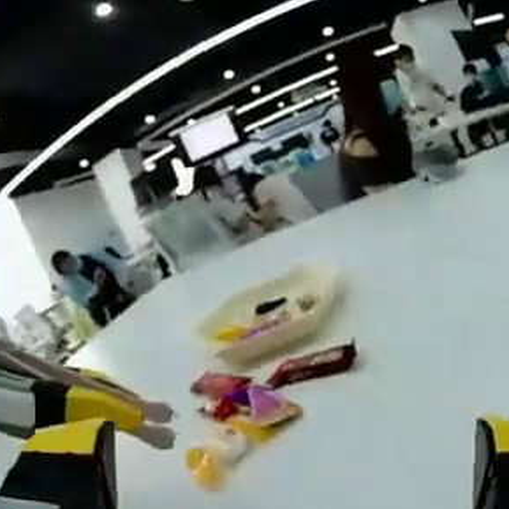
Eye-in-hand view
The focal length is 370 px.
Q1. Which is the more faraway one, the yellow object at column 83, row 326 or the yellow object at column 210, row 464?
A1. the yellow object at column 83, row 326

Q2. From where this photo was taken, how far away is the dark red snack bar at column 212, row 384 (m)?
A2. 0.377 metres

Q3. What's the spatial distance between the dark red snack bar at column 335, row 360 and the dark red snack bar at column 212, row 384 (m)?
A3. 0.144 metres

